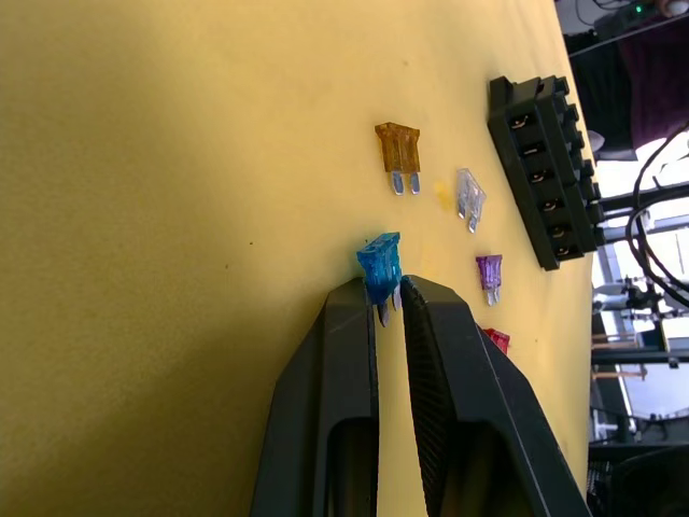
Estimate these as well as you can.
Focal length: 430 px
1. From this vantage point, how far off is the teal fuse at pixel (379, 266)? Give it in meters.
Approx. 0.096m
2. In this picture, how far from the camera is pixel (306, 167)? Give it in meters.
Approx. 0.090m
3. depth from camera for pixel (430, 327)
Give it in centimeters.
Approx. 7.3cm
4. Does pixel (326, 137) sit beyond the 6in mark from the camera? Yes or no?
No
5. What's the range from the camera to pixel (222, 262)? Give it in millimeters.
Approx. 71mm
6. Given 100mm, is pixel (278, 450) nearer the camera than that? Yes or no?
Yes
